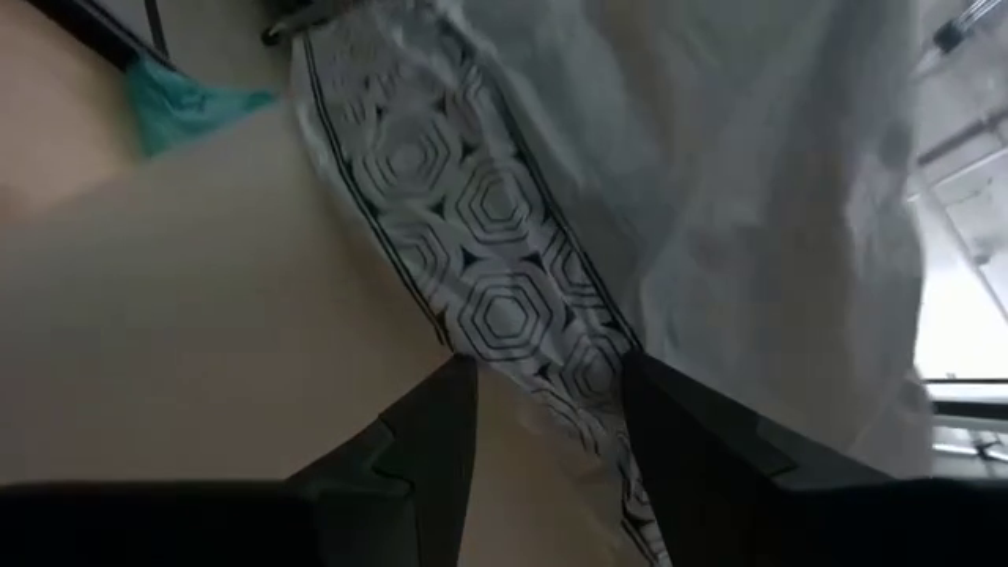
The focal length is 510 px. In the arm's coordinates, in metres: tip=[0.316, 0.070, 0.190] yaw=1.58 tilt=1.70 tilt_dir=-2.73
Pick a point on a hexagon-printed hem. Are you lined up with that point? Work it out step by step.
Hexagon-printed hem: at (504, 300)
Going straight down, the gripper lands at: (554, 377)
Gap right in the image ≈ -0.019 m
Gap up in the image ≈ -0.002 m
Image right, in the arm's axes = (cos(yaw), sin(yaw)) = (cos(1.58), sin(1.58)) = (-0.009, 1.000)
Image up, in the arm's axes = (-sin(yaw), cos(yaw)) = (-1.000, -0.009)
Move = gap right × image right + gap up × image up = -0.019 × (-0.009, 1.000) + (-0.002) × (-1.000, -0.009) = (0.002, -0.019) m
Goal = tip + move = (0.316, 0.070) + (0.002, -0.019) = (0.318, 0.051) m
Distance to move = √(0.002² + (-0.019)²) = 0.019 m
Lined up (within 0.02 m)? 0.019 < 0.02, so yes
